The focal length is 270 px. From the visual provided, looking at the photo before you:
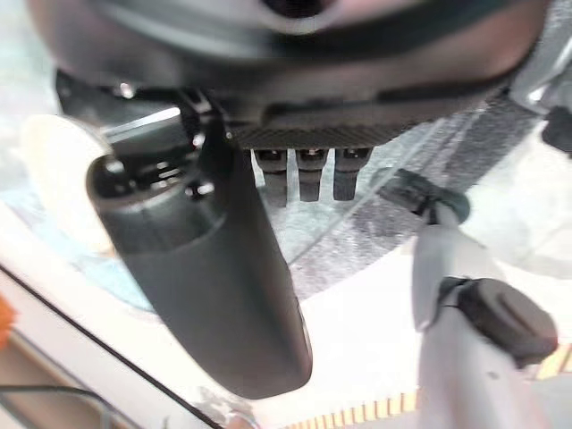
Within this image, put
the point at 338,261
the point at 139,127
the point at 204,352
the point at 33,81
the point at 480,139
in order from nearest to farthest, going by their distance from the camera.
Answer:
the point at 139,127 < the point at 204,352 < the point at 33,81 < the point at 480,139 < the point at 338,261

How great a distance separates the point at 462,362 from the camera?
0.203 m

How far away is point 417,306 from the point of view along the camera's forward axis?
288 millimetres

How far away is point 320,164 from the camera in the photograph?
0.140 metres

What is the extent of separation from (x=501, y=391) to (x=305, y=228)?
181 millimetres

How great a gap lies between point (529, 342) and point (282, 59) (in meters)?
0.273

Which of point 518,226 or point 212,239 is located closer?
point 212,239

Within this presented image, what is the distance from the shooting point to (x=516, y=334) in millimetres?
207

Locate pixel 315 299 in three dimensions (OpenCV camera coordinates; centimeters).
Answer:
(9.0, 22.2, 78.4)

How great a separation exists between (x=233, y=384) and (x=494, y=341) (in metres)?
0.228

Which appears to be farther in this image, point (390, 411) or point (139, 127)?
point (390, 411)

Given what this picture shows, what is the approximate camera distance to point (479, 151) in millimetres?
497

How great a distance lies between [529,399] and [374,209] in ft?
1.436

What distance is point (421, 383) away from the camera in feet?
0.730

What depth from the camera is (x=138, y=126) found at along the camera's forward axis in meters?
0.046

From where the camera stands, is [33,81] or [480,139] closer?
[33,81]

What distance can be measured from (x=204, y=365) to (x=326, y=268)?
2.156 feet

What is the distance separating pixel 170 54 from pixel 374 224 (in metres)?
0.611

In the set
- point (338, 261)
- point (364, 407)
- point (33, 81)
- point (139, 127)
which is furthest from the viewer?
point (364, 407)

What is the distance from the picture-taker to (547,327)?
0.216 m

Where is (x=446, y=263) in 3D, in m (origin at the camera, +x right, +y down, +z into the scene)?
(0.180, 0.044, 0.301)

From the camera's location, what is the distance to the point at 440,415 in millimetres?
186

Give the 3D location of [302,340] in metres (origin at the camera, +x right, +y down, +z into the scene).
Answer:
(0.005, 0.036, 0.083)
